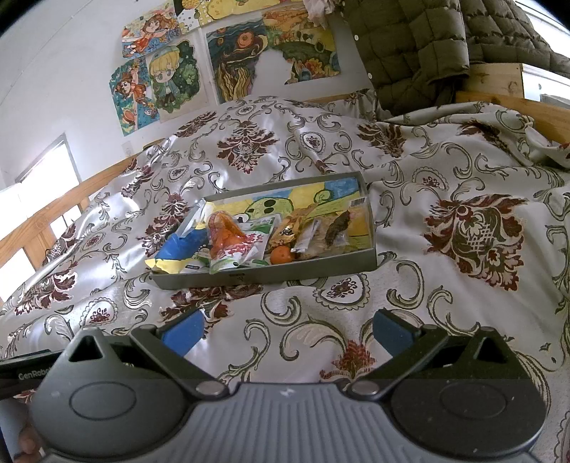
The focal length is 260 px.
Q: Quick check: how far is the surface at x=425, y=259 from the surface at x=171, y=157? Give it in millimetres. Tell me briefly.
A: That's roughly 745 millimeters.
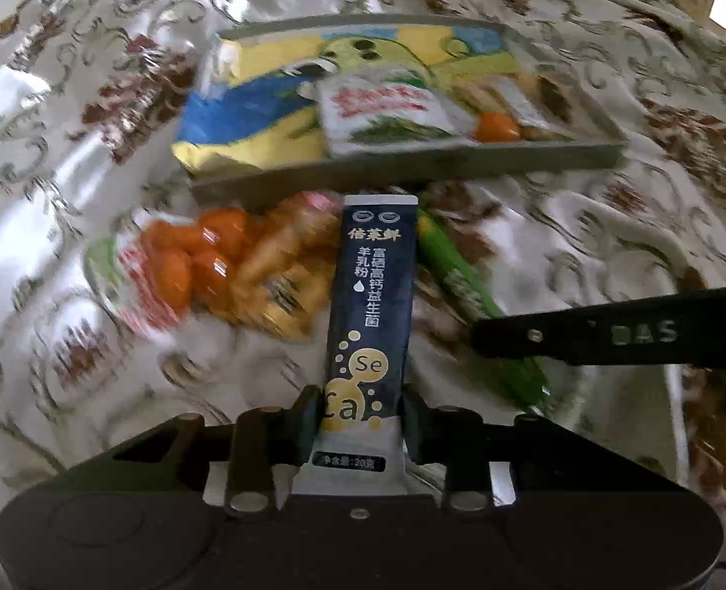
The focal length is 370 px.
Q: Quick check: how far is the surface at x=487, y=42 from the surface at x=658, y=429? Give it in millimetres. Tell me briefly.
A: That's roughly 444 millimeters.
